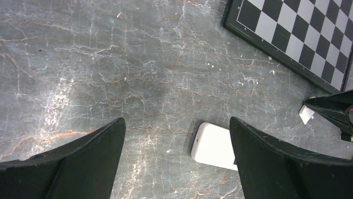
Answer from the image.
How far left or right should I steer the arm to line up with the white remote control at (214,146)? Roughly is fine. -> The lateral move that lines the hand up with the white remote control at (214,146) is 5cm to the right.
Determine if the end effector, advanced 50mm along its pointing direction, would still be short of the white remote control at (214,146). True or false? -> false
